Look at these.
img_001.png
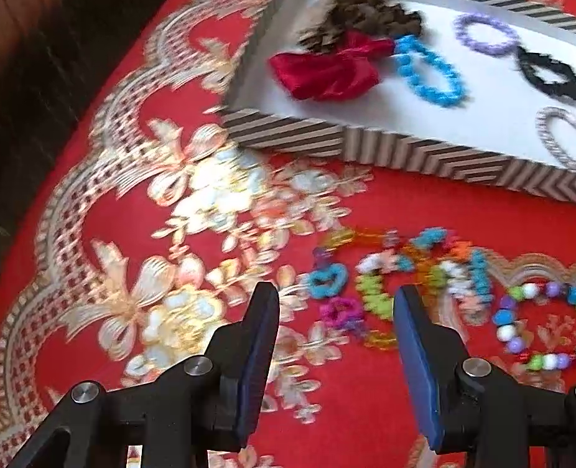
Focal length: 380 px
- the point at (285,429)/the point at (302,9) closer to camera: The point at (285,429).
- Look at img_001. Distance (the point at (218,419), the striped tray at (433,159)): 19.4 cm.
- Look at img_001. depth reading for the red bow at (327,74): 24.4 cm.
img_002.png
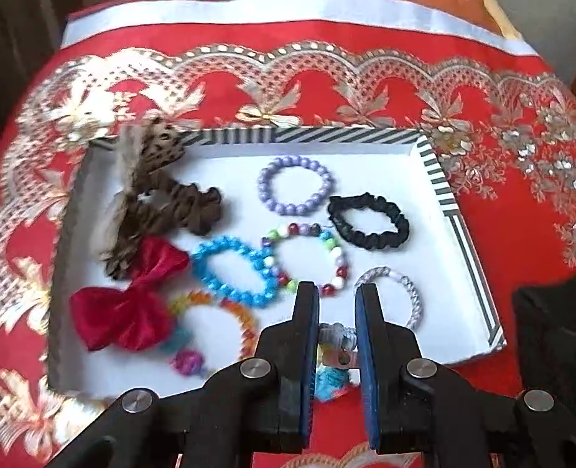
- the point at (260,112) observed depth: 40.0 cm.
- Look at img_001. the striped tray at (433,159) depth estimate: 21.6 cm.
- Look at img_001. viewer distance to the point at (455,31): 29.6 cm.
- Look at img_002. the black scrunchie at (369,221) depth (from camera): 33.5 cm.
